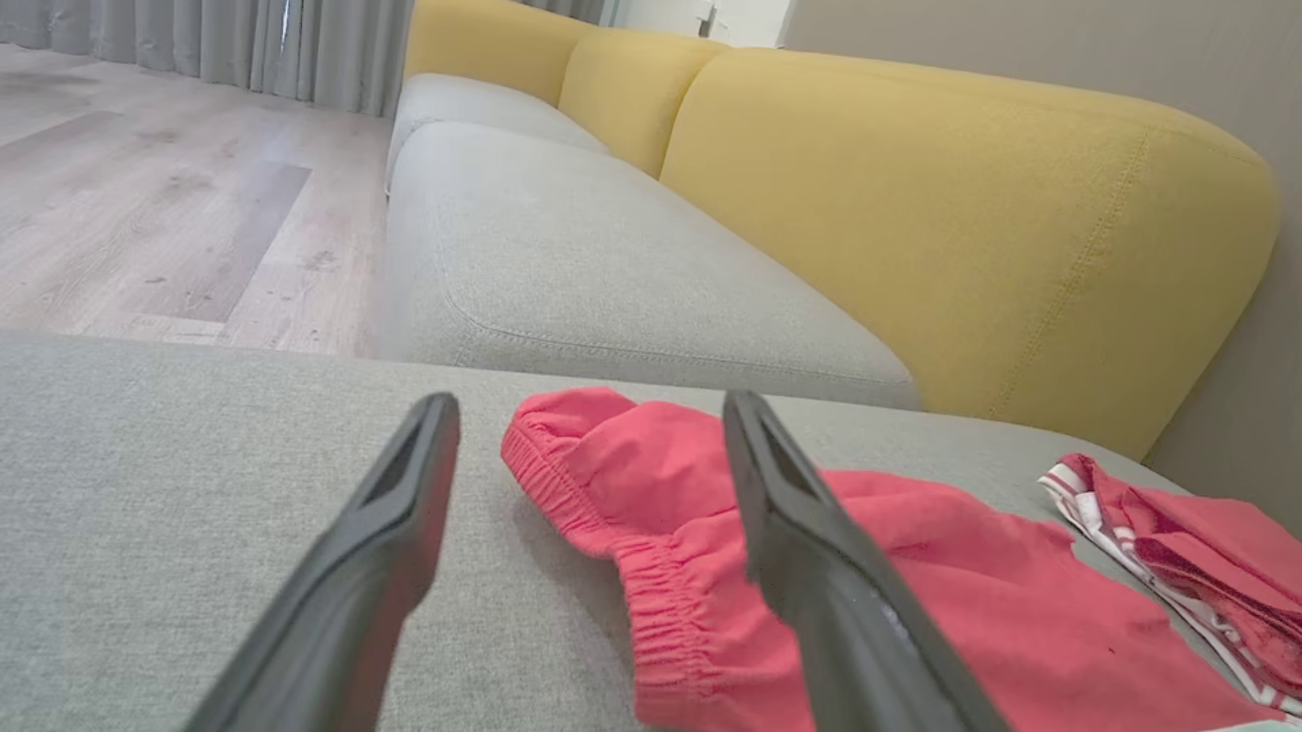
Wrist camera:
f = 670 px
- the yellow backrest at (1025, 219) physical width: 40.9 cm
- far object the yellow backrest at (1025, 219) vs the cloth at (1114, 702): The yellow backrest
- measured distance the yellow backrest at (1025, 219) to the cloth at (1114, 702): 60.5 cm
